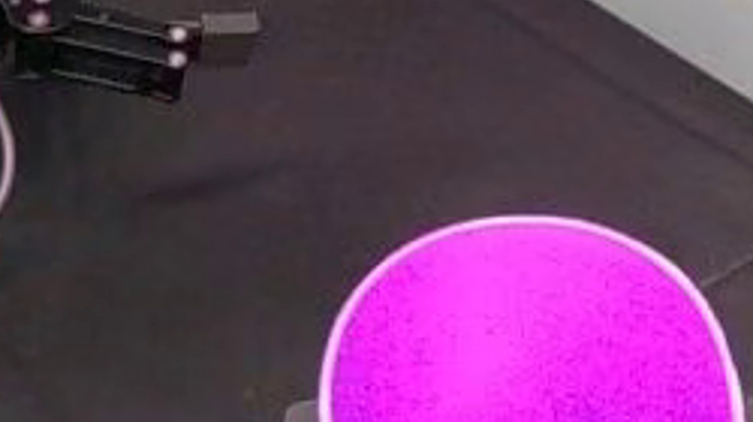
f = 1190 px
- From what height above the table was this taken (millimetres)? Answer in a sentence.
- The lens's height over the table is 299 mm.
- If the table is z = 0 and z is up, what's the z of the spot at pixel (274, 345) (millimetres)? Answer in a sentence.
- The spot at pixel (274, 345) is 0 mm above the table.
